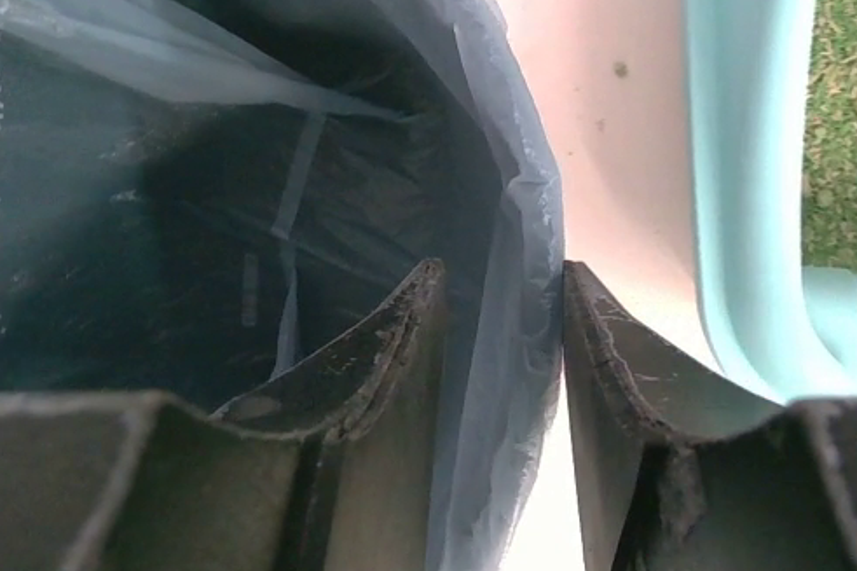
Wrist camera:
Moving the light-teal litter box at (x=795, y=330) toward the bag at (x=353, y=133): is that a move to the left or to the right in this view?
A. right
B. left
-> B. left
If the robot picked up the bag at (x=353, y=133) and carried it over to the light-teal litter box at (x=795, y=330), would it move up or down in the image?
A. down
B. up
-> A. down
